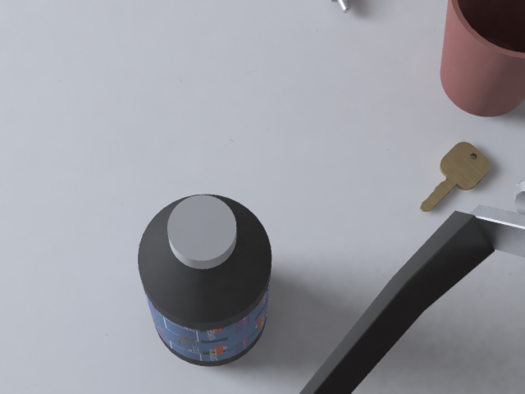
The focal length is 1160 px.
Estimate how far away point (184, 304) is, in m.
0.529
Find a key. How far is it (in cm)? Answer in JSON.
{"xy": [458, 172], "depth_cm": 66.8}
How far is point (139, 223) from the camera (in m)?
0.658
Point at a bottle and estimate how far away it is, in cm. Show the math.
Pixel: (207, 278)
Edge pixels: (139, 274), (269, 285)
Apparent size = sqrt((269 - 139)^2 + (285 - 274)^2) = 130 px
Physical size: about 6.1 cm
Depth = focal length * physical size / apparent size = 1160 * 6.1 / 130 = 54.4 cm
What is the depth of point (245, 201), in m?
0.664
